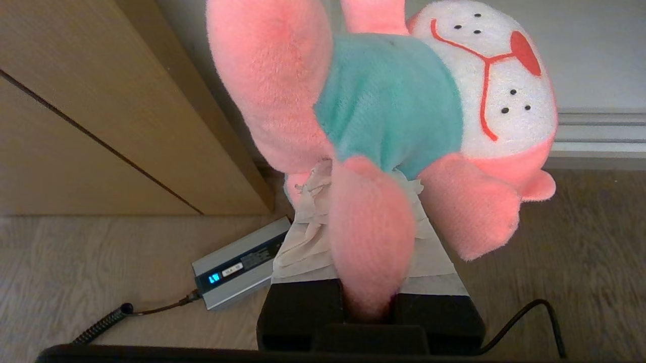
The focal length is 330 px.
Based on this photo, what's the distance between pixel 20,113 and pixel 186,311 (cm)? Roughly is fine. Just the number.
47

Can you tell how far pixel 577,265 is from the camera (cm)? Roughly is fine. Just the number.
67

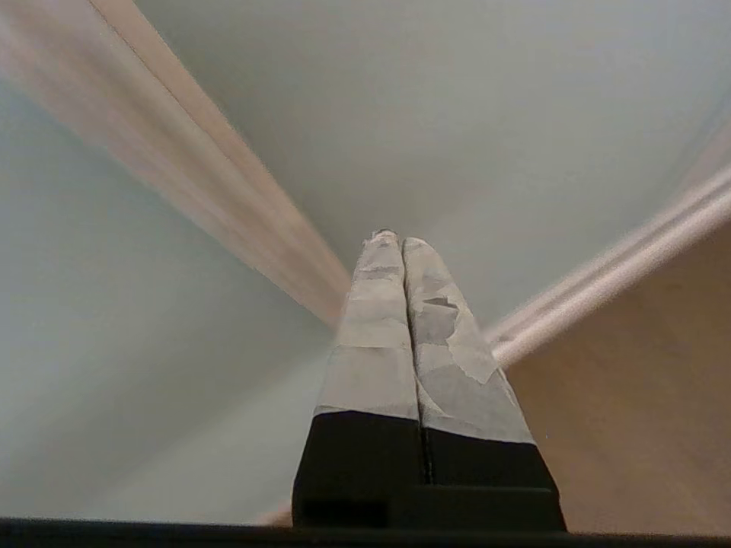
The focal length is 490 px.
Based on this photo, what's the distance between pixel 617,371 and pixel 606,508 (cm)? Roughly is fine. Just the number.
22

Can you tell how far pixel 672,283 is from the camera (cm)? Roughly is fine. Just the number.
87

